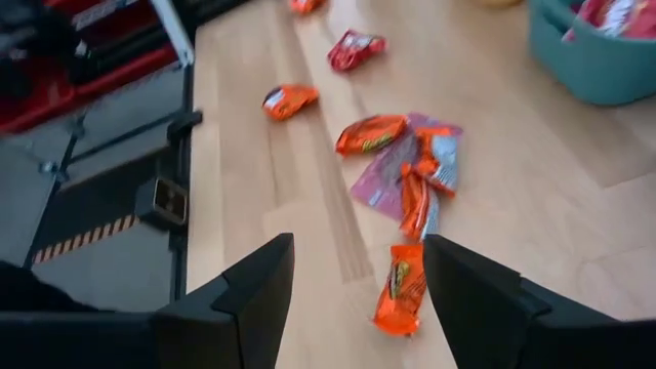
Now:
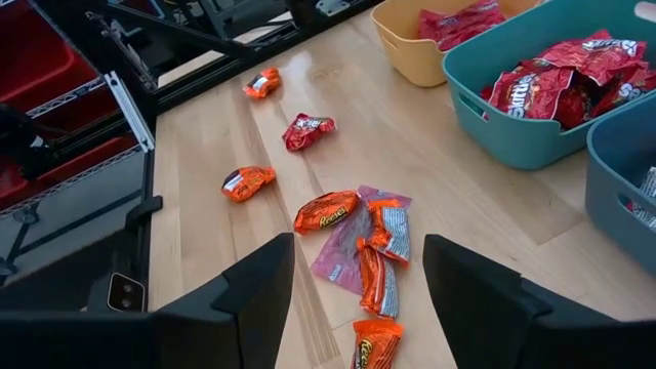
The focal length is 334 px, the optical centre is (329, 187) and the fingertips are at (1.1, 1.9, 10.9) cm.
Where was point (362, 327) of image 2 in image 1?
[399, 251]
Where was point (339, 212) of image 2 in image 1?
[384, 137]
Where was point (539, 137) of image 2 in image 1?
[635, 64]
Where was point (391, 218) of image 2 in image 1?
[440, 147]
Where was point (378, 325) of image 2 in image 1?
[417, 250]
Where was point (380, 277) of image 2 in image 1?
[424, 204]
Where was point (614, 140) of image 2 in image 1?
out of view
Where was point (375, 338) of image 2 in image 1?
[413, 262]
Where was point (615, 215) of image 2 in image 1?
out of view
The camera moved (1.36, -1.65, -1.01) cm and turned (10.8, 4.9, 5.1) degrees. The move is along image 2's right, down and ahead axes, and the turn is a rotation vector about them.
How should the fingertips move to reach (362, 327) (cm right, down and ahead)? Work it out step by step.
Same point in image 1: (399, 251)
Lens distortion: small
Corrected for the turn = (399, 251) rotated by (-10.8, -4.9, -5.1) degrees = (381, 312)
Shift in x = 381 - 362 = 19 px
Pixels from centre = 381 - 329 = 52 px
Depth = (focal length × move right - pixels from centre × move ahead) / shift = (334 × 1.36 - 52 × (-1.01)) / 19 = (454.24 - (-52.52)) / 19 = 506.76 / 19 = 26.7 cm
Right of the camera ≈ 2.6 cm
Down from the camera ≈ 11.3 cm
From the fingertips = (right, down, depth) - fingertips = (2.6, 11.3, 26.7) - (1.1, 1.9, 10.9) = (1.5, 9.4, 15.8) cm
Between the fingers? no
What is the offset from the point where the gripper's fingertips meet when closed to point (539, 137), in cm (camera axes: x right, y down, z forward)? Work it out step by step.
Same point in image 1: (635, 64)
Lens distortion: small
Corrected for the turn = (635, 64) rotated by (-10.8, -4.9, -5.1) degrees = (564, 115)
Shift in x = 564 - 539 = 25 px
Pixels from centre = 564 - 329 = 235 px
Depth = (focal length × move right - pixels from centre × move ahead) / shift = (334 × 1.36 - 235 × (-1.01)) / 25 = (454.24 - (-237.35)) / 25 = 691.59 / 25 = 27.7 cm
Right of the camera ≈ 17.7 cm
Down from the camera ≈ -4.1 cm
From the fingertips = (right, down, depth) - fingertips = (17.7, -4.1, 27.7) - (1.1, 1.9, 10.9) = (16.6, -6.0, 16.8) cm
Between the fingers? no
